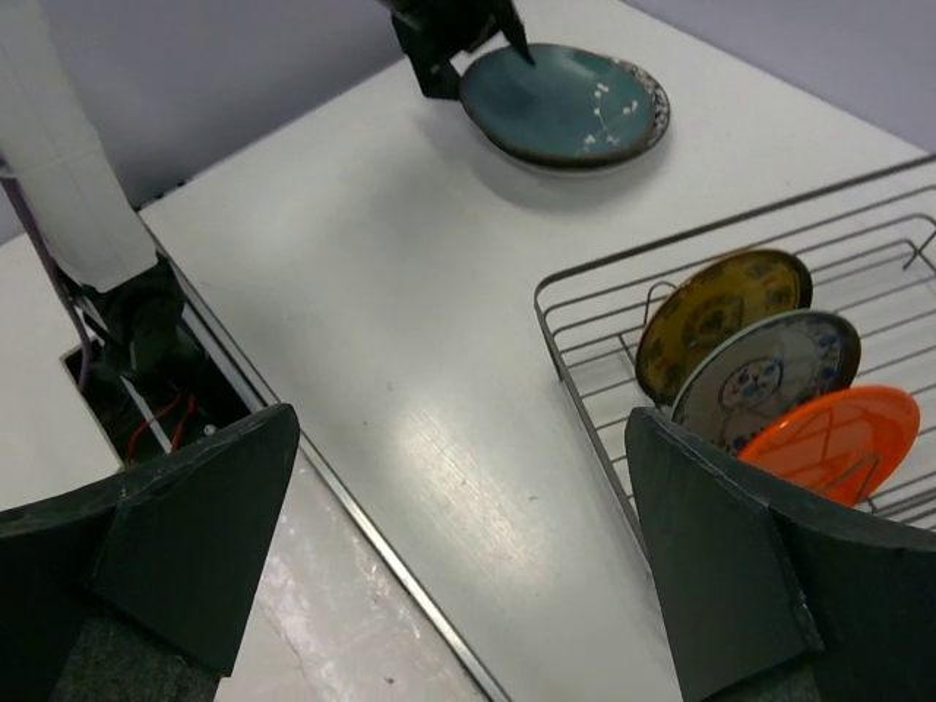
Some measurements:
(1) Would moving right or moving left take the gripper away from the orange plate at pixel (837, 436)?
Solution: Left.
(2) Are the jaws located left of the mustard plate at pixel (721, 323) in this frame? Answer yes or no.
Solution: Yes.
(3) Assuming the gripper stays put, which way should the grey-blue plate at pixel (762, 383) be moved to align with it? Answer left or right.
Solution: Left.
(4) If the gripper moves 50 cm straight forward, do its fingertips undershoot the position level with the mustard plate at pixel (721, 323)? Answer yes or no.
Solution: No.
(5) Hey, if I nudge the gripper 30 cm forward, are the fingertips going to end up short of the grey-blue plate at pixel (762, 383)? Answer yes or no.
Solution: No.
